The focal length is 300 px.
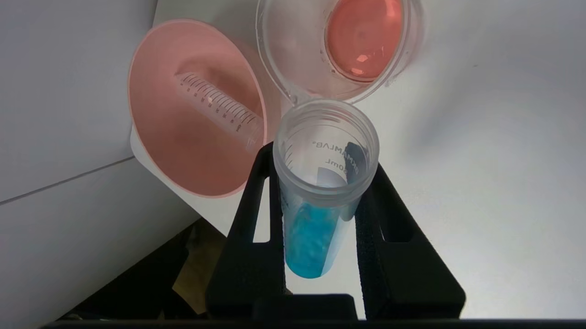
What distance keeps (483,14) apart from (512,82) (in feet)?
0.17

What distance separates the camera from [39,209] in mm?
348

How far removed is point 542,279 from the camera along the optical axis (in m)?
0.24

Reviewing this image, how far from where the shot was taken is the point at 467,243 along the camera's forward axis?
0.26 meters

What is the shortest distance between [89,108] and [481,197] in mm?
400

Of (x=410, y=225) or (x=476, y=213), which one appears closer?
(x=410, y=225)

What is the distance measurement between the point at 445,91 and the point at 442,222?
0.12 metres

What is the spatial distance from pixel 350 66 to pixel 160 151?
198 mm

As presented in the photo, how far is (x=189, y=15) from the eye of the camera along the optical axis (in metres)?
0.31

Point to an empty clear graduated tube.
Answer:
[220,110]

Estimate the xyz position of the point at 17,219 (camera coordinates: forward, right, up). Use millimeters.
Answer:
(331, -308, -64)

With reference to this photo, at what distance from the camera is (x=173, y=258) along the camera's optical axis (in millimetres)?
1121

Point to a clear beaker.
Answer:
(284, 55)

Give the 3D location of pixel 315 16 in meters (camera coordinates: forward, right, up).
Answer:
(0.251, 0.021, 0.125)

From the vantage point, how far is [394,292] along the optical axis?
0.07m

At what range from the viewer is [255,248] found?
78 mm

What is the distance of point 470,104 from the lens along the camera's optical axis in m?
0.22

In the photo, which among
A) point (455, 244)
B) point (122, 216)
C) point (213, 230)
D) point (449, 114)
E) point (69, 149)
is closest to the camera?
point (449, 114)

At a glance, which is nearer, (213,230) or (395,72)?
(395,72)
